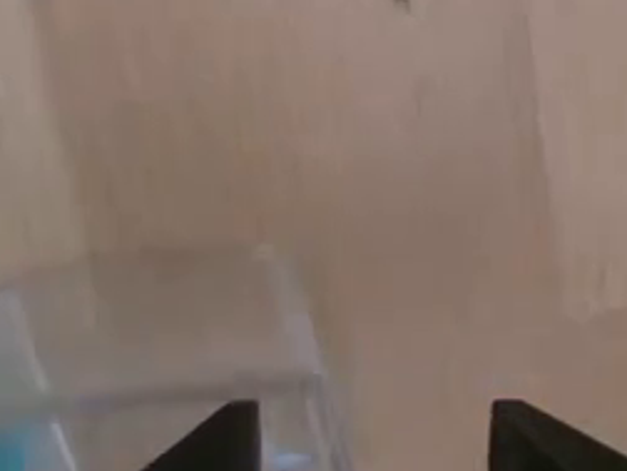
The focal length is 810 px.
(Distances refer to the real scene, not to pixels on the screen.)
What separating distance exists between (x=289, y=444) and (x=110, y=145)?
0.240ft

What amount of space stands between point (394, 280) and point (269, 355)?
31mm

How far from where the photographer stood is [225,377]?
0.17 m

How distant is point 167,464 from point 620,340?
12.6cm

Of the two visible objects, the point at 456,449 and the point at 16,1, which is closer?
the point at 16,1

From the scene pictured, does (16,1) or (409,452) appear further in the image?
(409,452)

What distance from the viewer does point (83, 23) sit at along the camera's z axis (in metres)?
0.16

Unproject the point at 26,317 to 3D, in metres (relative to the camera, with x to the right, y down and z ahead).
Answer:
(-0.059, 0.017, 0.164)

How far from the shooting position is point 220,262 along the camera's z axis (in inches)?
6.53

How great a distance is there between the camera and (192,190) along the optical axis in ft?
0.54

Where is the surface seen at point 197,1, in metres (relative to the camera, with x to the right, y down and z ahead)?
(-0.022, -0.044, 0.157)

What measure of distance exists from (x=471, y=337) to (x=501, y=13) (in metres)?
0.07

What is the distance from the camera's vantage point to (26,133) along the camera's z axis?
6.24 inches

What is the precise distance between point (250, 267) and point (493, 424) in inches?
2.90

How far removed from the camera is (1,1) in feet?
0.51

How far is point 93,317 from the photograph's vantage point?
0.17 m

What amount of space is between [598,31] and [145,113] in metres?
0.09

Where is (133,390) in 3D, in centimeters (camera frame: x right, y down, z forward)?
(-3.8, 3.3, 16.8)

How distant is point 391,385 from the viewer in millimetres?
173

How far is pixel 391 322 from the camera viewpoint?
171 millimetres
